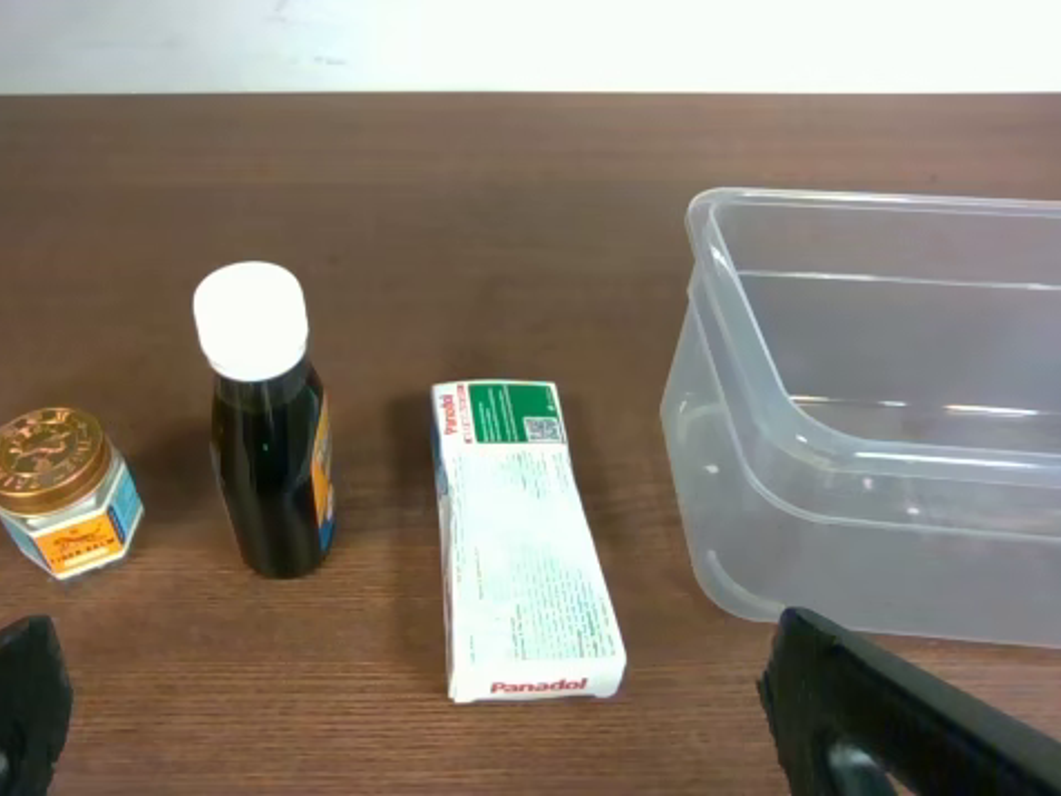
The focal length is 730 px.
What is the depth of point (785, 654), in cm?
9.1
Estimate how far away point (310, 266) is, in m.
0.40
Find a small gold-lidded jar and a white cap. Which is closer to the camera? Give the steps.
Small gold-lidded jar: pixel (61, 493), depth: about 22.9 cm
White cap: pixel (250, 308), depth: about 19.6 cm
Compare the depths: 19.6 < 22.9
Answer: white cap
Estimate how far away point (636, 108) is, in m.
0.56
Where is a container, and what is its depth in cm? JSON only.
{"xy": [899, 395], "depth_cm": 32.4}
